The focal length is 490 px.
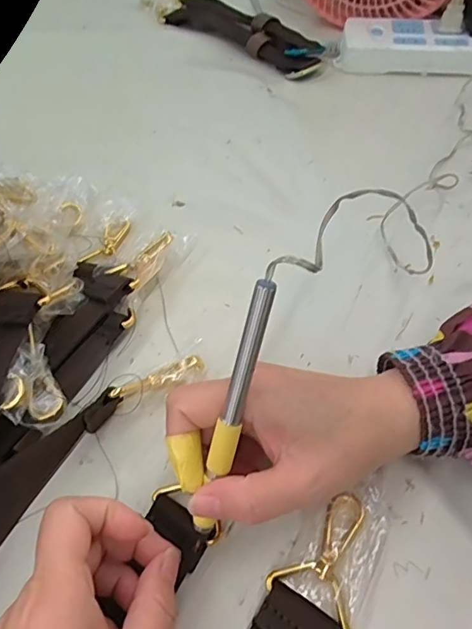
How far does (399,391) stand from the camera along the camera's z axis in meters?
0.243

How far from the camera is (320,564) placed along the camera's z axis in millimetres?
238

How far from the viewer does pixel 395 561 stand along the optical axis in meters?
0.245

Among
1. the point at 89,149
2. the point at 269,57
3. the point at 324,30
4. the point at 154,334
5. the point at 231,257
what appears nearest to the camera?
the point at 154,334

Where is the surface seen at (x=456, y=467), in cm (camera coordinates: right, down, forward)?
(12.3, 8.5, 27.1)

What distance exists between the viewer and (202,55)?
0.560 m

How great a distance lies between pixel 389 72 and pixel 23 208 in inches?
17.25

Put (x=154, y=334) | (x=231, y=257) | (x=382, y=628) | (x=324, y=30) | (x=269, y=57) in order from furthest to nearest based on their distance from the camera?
(x=324, y=30) → (x=269, y=57) → (x=231, y=257) → (x=154, y=334) → (x=382, y=628)

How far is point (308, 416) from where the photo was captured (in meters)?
0.221

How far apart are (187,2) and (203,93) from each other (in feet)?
0.777

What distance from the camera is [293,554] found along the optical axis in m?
0.248

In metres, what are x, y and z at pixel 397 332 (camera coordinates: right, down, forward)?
(0.110, 0.012, 0.329)

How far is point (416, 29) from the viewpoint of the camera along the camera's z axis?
0.538 metres

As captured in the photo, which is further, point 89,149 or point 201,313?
point 89,149

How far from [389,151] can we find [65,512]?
399mm

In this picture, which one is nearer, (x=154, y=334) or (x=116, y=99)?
(x=154, y=334)

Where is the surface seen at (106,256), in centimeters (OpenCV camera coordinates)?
(-9.8, -4.4, 36.5)

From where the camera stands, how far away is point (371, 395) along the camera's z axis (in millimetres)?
240

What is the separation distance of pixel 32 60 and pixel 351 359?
0.512 meters

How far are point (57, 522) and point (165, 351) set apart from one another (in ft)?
0.461

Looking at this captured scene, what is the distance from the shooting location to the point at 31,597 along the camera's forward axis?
0.596 feet

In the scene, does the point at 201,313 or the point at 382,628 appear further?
the point at 201,313

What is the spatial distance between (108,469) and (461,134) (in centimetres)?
42.4
